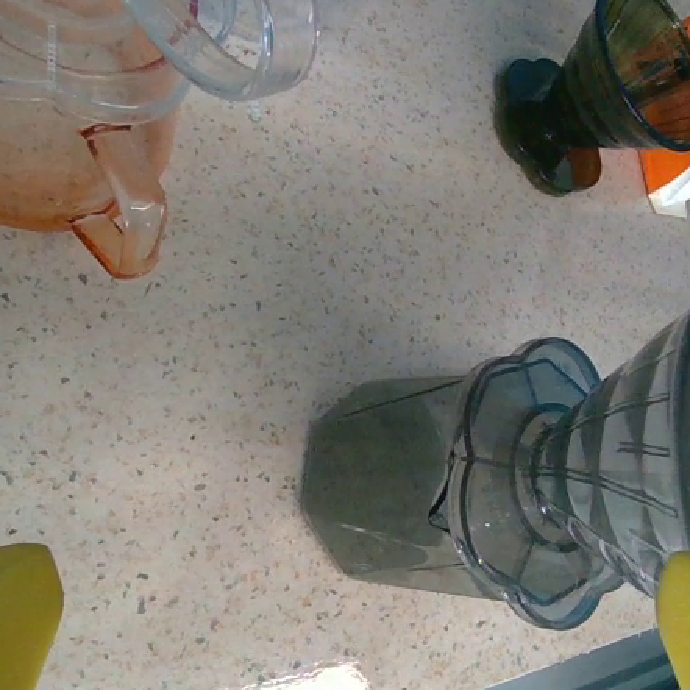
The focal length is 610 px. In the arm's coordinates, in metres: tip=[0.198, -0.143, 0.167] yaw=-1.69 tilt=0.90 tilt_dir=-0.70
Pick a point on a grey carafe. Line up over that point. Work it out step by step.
Grey carafe: pixel (395, 475)
Going straight down, the gripper lands at: (114, 537)
Error right in the picture ≈ 0.074 m
Error up in the picture ≈ 0.022 m
Picture right, in the arm's axes = (cos(yaw), sin(yaw)) = (cos(-1.69), sin(-1.69)) = (-0.119, -0.993)
Picture up, in the arm's axes = (-sin(yaw), cos(yaw)) = (0.993, -0.119)
Move = error right × picture right + error up × picture up = 0.074 × (-0.119, -0.993) + 0.022 × (0.993, -0.119) = (0.013, -0.076) m
New position = tip + move = (0.198, -0.143) + (0.013, -0.076) = (0.211, -0.219) m
Length of the move = √(0.013² + (-0.076)²) = 0.077 m
Lined up before moving (within 0.02 m)? 0.077 ≥ 0.02, so no
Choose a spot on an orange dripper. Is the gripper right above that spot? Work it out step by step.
Orange dripper: pixel (5, 141)
Going straight down, the gripper lands at: (114, 537)
Error right in the picture ≈ -0.054 m
Error up in the picture ≈ 0.143 m
Picture right, in the arm's axes = (cos(yaw), sin(yaw)) = (cos(-1.69), sin(-1.69)) = (-0.119, -0.993)
Picture up, in the arm's axes = (-sin(yaw), cos(yaw)) = (0.993, -0.119)
Move = error right × picture right + error up × picture up = -0.054 × (-0.119, -0.993) + 0.143 × (0.993, -0.119) = (0.148, 0.037) m
New position = tip + move = (0.198, -0.143) + (0.148, 0.037) = (0.346, -0.106) m
Length of the move = √(0.148² + 0.037²) = 0.153 m
Lined up (within 0.02 m)? 0.153 ≥ 0.02, so no
